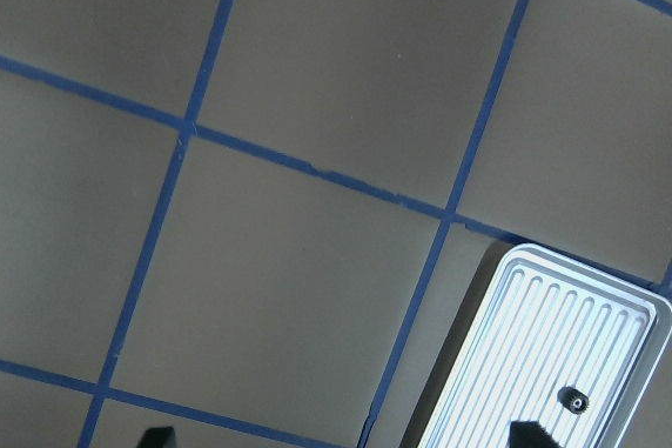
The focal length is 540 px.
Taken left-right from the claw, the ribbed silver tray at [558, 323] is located 23 centimetres to the right.
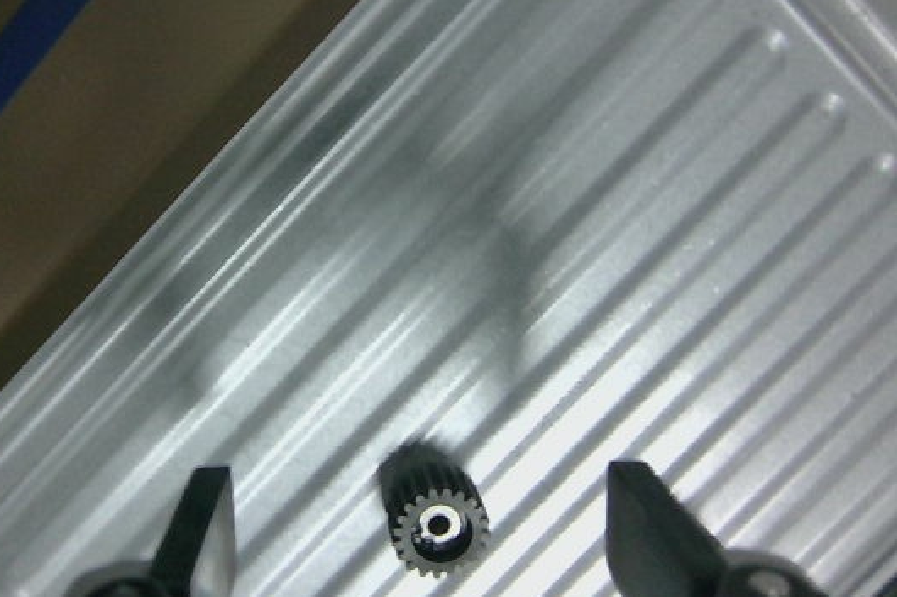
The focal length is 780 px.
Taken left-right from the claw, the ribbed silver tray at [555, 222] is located 3 centimetres to the right.
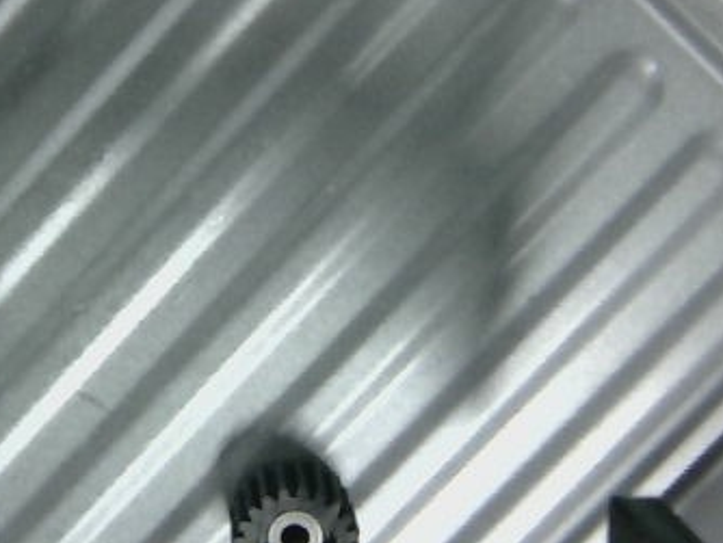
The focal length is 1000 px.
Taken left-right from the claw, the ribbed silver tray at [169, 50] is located 2 centimetres to the left.
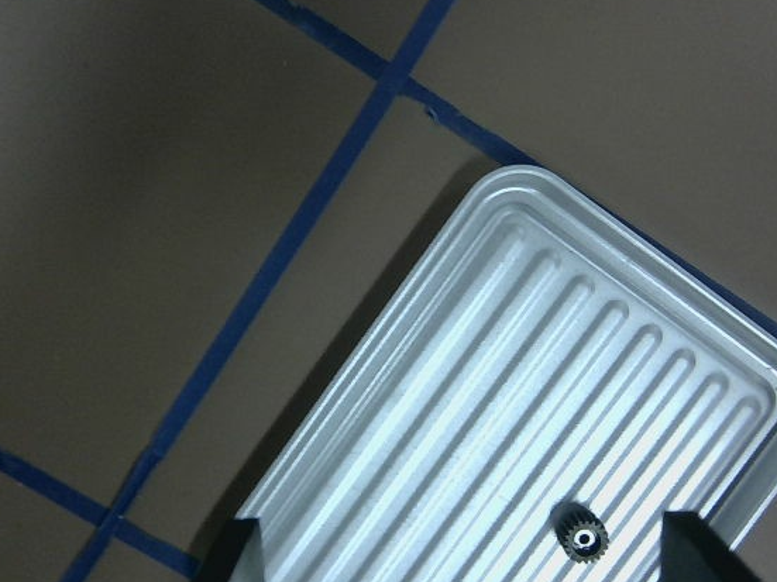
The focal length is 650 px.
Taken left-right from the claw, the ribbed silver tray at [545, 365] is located 5 centimetres to the right.
